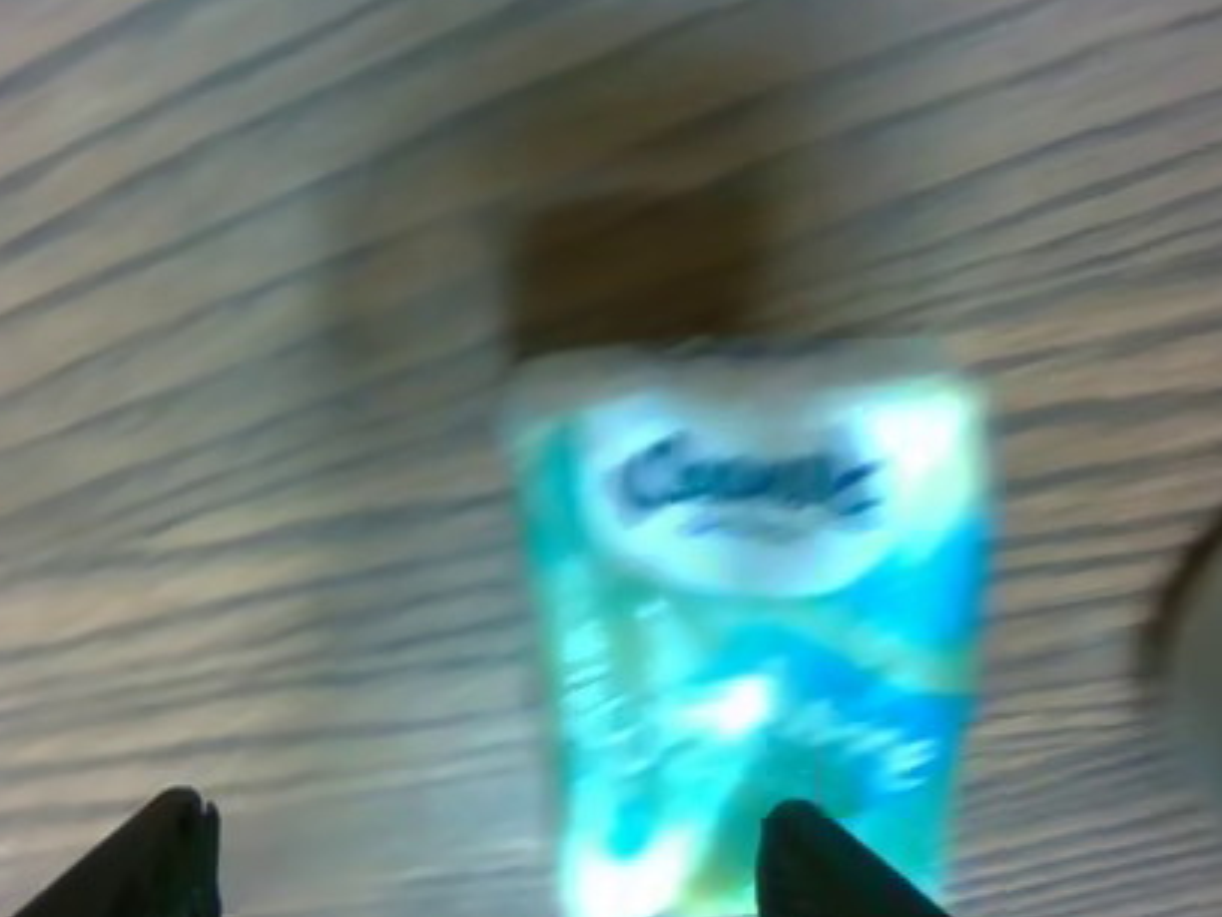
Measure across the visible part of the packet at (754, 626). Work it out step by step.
Real span ≈ 4.9 cm
Edge pixels: (540, 641), (979, 611)
Span in pixels = √((979 − 540)² + (641 − 611)²) = 440 px
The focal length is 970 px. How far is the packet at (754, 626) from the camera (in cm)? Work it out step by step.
Depth = focal length × real span ÷ span in pixels = 970 × 4.9 ÷ 440 = 10.8 cm
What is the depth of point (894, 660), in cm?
10.7
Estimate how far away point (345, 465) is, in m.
0.135
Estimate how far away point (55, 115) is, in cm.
11.9
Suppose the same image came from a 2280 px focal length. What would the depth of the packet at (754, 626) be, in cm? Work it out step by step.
Depth = focal length × real span ÷ span in pixels = 2280 × 4.9 ÷ 440 = 25.4 cm
